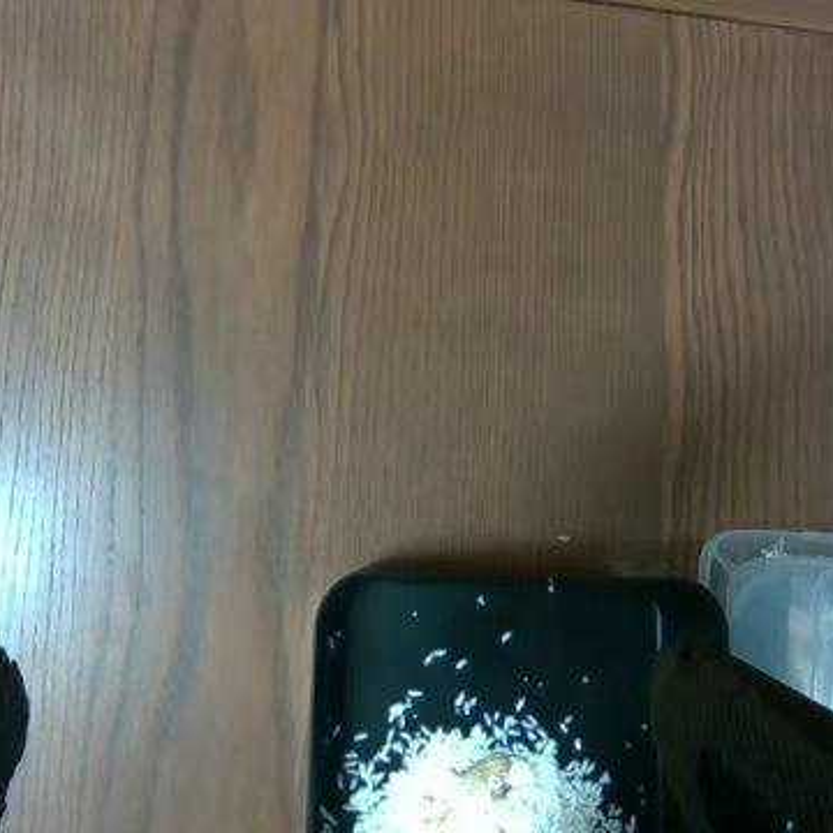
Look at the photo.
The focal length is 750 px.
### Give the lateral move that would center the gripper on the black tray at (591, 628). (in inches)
right: 5.0 inches

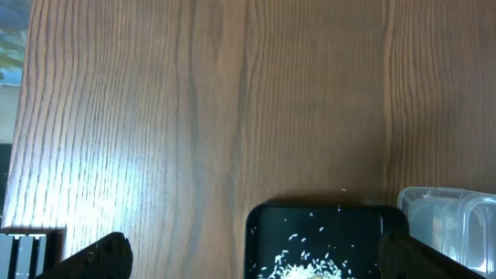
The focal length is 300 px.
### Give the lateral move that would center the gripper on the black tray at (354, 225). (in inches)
right: 5.1 inches

